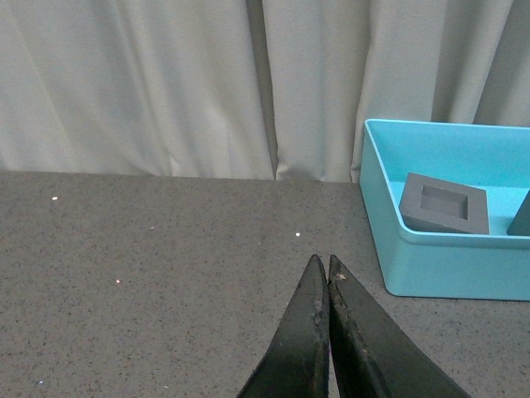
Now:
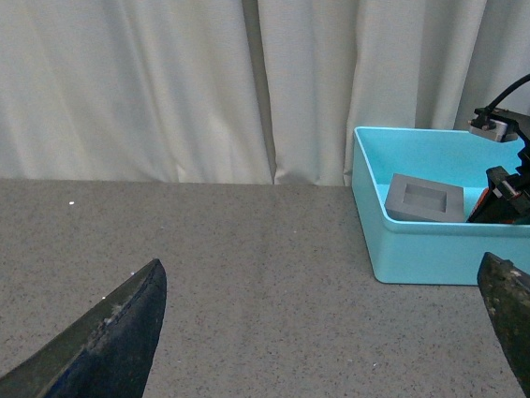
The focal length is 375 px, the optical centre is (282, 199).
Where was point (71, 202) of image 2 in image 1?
[54, 198]
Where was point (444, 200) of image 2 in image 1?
[465, 205]
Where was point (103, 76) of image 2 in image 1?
[87, 59]
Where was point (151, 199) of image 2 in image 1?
[141, 196]
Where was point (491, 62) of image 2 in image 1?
[518, 49]
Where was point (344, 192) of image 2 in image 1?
[351, 189]
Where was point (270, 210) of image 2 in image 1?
[270, 209]
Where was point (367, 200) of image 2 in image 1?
[378, 203]
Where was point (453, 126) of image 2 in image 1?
[473, 120]
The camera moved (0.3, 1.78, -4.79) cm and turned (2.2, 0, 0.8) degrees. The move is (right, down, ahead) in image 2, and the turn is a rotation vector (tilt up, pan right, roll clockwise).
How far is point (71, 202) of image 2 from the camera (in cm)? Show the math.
Same point in image 1: (54, 198)
Lens distortion: small
With the camera's turn undone = (54, 198) rotated by (-2.2, 0, -0.8) degrees = (54, 216)
Parallax in x = 54 − 71 = -17 px
Pixels from centre = 54 − 282 = -228 px
Depth = (focal length × move right − pixels from centre × move ahead) / parallax = (375 × 0.3 − (-228) × (-4.79)) / (-17) = (112.5 − 1092.12) / (-17) = -979.62 / (-17) = 57.6 cm
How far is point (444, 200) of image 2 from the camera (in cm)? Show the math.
Same point in image 1: (465, 205)
Lens distortion: small
With the camera's turn undone = (465, 205) rotated by (-2.2, 0, -0.8) degrees = (465, 217)
Parallax in x = 465 − 444 = 21 px
Pixels from centre = 465 − 282 = 183 px
Depth = (focal length × move right − pixels from centre × move ahead) / parallax = (375 × 0.3 − 183 × (-4.79)) / 21 = (112.5 − (-876.57)) / 21 = 989.07 / 21 = 47.1 cm
